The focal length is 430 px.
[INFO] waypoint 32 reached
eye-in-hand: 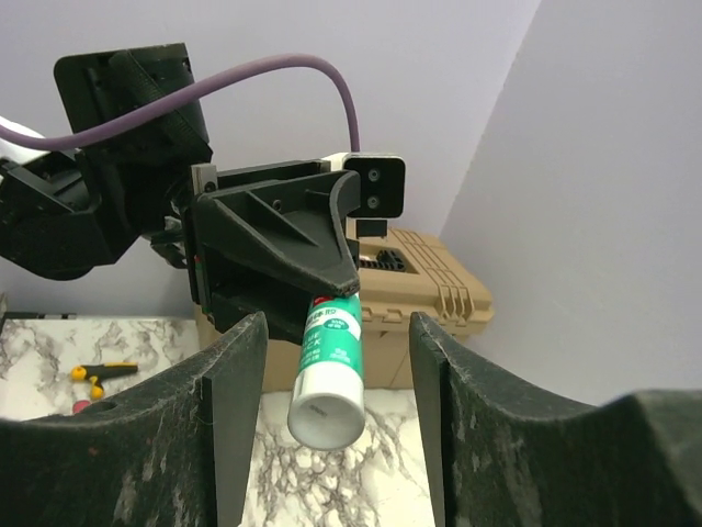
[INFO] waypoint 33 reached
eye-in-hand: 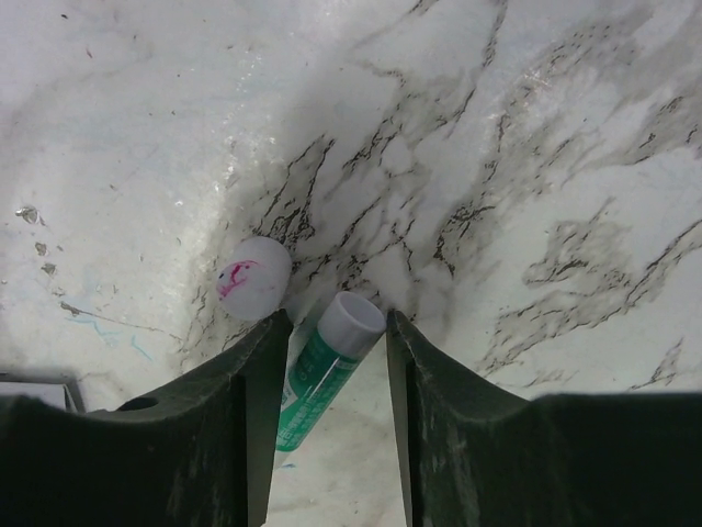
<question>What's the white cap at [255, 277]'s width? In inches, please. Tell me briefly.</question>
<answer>I'd put it at 0.8 in.</answer>
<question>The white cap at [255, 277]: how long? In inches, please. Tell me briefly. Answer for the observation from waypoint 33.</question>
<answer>1.1 in or so.</answer>
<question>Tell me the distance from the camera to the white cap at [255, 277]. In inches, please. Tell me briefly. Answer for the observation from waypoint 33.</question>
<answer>That's 5.0 in.</answer>
